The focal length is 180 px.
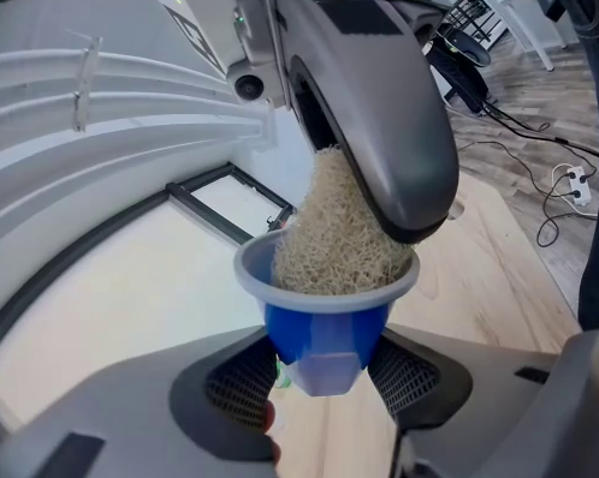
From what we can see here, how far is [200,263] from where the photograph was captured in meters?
1.094

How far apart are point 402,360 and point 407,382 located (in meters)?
0.010

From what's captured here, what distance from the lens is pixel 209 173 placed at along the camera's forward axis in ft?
5.495

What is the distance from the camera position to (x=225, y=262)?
1218 mm

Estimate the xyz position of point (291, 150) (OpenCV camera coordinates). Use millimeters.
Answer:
(-146, -1430, 2770)

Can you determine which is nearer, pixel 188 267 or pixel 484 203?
pixel 484 203

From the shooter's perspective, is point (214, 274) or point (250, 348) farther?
point (214, 274)

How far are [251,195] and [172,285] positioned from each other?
1275mm

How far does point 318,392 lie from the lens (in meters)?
0.083

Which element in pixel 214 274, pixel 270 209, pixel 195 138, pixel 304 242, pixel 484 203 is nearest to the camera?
pixel 304 242

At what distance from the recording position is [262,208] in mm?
1885

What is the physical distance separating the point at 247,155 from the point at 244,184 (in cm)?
34.4

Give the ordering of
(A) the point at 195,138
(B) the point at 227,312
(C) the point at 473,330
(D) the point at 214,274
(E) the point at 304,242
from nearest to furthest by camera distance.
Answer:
(E) the point at 304,242, (C) the point at 473,330, (B) the point at 227,312, (D) the point at 214,274, (A) the point at 195,138

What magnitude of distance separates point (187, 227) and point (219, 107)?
4.004ft

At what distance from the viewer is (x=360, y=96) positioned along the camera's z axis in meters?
0.033

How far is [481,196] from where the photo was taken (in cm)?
17.5

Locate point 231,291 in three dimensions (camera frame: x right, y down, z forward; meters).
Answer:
(-0.427, 0.325, 1.095)

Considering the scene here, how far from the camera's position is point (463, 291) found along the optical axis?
145 mm

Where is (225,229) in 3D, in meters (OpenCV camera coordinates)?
(-0.553, -0.066, 1.324)

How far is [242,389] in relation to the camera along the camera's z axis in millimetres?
60

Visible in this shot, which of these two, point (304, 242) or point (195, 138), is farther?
point (195, 138)

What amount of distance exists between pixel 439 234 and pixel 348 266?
0.248 metres

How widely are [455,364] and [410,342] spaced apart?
20mm
